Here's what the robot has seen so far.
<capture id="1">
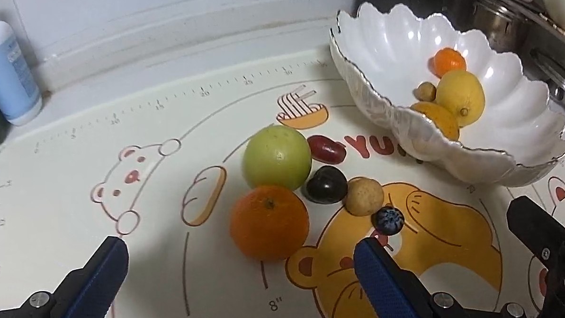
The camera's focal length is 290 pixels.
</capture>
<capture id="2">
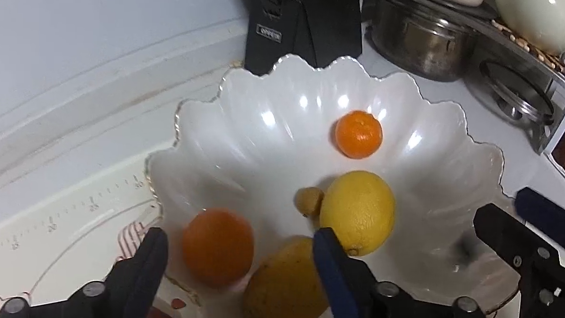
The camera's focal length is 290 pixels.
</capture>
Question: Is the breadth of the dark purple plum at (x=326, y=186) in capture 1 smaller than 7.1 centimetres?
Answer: Yes.

